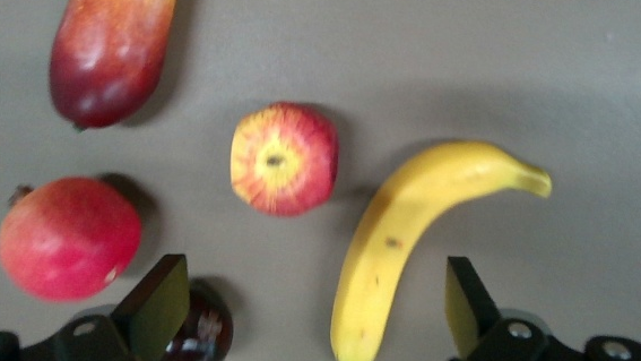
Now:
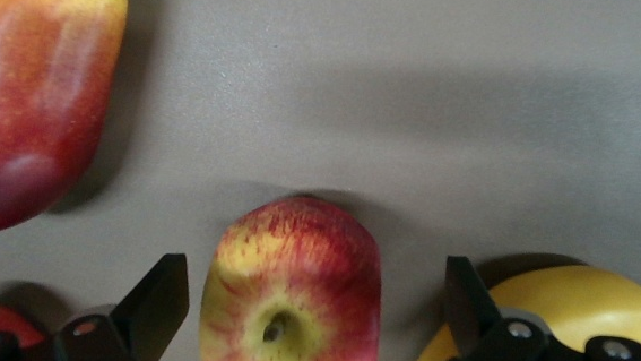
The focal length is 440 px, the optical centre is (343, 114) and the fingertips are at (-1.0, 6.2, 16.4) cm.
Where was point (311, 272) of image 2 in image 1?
[292, 126]
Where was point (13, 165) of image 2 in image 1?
[112, 85]
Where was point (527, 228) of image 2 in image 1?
[434, 122]
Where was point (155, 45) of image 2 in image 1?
[194, 13]
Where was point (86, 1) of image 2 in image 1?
out of view
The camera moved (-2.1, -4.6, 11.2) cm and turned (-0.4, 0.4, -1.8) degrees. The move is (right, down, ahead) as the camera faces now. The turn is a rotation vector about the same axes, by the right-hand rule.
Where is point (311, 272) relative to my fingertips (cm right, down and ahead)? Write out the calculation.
Match in image 1: (292, 126)
Lens distortion: small
Without the rotation = (292, 126) rotated by (0.4, -0.4, 1.8) degrees = (289, 121)
Parallax in y = 121 - 272 = -151 px
Pixels from centre = 121 - 114 = 7 px
Depth = (focal length × move down - pixels from centre × move ahead) / parallax = (440 × (-4.6) - 7 × 11.2) / (-151) = (-2024 - 78.4) / (-151) = -2102.4 / (-151) = 13.9 cm
Right of the camera = (x - centre x) × depth / focal length = (311 - 343) × 13.9 / 440 = -1.0 cm
Down from the camera = (y - centre y) × depth / focal length = (272 - 114) × 13.9 / 440 = 5.0 cm
From the fingertips = (right, down, depth) - fingertips = (-1.0, 5.0, 13.9) - (-1.0, 6.2, 16.4) = (0.0, -1.2, -2.5) cm
Between the fingers? maybe
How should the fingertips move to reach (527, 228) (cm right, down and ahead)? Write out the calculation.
Match in image 1: (434, 122)
Lens distortion: small
Without the rotation = (434, 122) rotated by (0.4, -0.4, 1.8) degrees = (431, 122)
Parallax in y = 122 - 228 = -106 px
Pixels from centre = 122 - 114 = 8 px
Depth = (focal length × move down - pixels from centre × move ahead) / parallax = (440 × (-4.6) - 8 × 11.2) / (-106) = (-2024 - 89.6) / (-106) = -2113.6 / (-106) = 19.9 cm
Right of the camera = (x - centre x) × depth / focal length = (527 - 343) × 19.9 / 440 = 8.3 cm
Down from the camera = (y - centre y) × depth / focal length = (228 - 114) × 19.9 / 440 = 5.2 cm
From the fingertips = (right, down, depth) - fingertips = (8.3, 5.2, 19.9) - (-1.0, 6.2, 16.4) = (9.3, -1.0, 3.5) cm
Between the fingers? no
